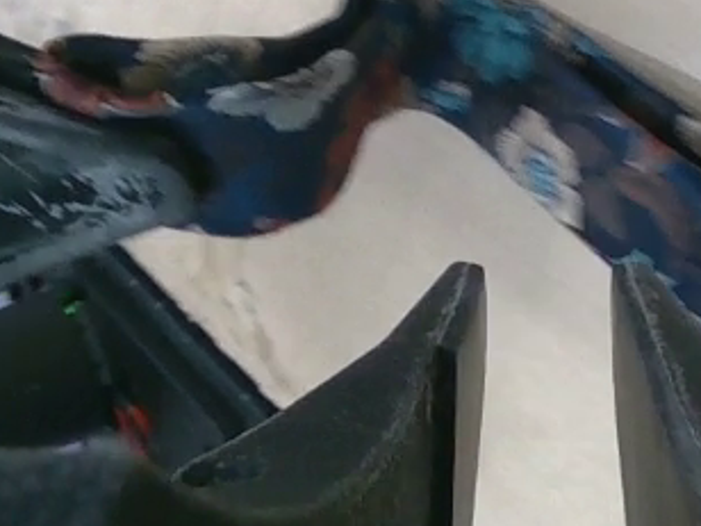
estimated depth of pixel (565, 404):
231 millimeters.
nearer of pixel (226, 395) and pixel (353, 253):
Pixel (353, 253).
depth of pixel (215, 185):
172 millimeters.
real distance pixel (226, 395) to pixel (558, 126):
222 millimeters.
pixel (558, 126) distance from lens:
185 millimeters.
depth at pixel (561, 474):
242 millimeters.
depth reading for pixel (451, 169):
236 millimeters.
